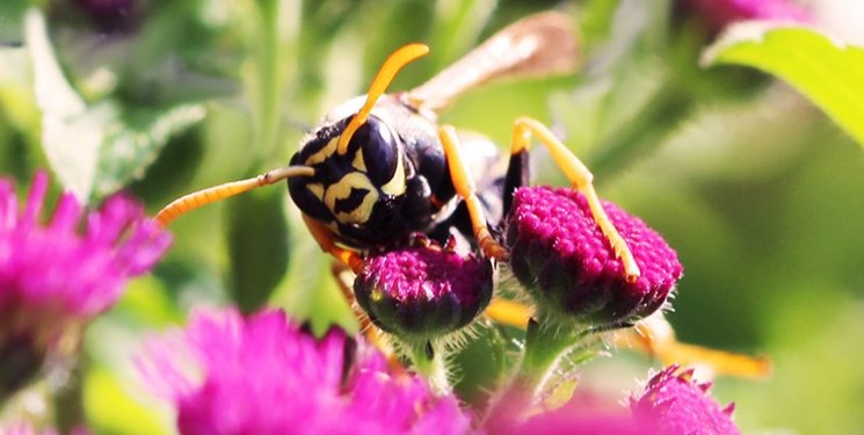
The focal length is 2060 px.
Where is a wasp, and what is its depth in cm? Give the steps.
Pixel: (442, 169)
Edge pixels: (173, 202), (762, 364)
Size in the image = √((762 - 173)² + (364 - 202)²) = 611 px
Actual size ≈ 1.8 cm
Depth = focal length · actual size / size in the image = 2060 · 1.8 / 611 = 6.1 cm
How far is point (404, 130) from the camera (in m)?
0.061
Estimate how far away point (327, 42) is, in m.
0.070
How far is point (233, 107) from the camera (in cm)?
6.9
